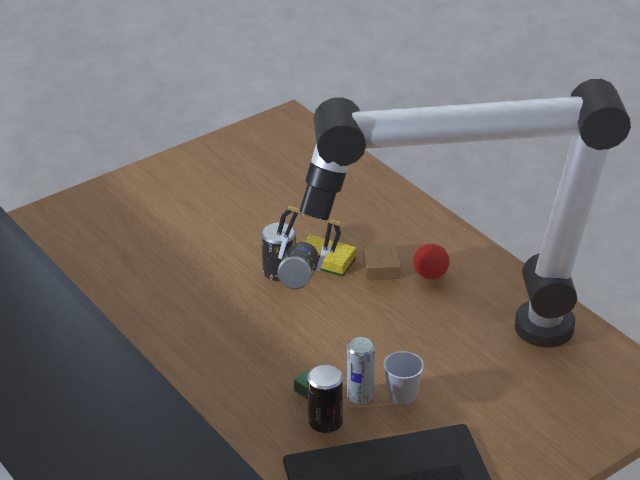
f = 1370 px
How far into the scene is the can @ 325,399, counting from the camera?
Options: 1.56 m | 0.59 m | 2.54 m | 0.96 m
2.54 m
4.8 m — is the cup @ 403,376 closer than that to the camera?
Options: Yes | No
Yes
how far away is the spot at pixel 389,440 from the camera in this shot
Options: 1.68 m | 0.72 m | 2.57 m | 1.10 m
2.57 m
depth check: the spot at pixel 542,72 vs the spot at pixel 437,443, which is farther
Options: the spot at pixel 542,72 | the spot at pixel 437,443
the spot at pixel 542,72
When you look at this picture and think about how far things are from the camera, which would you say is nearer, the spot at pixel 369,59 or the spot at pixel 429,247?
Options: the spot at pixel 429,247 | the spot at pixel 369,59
the spot at pixel 429,247
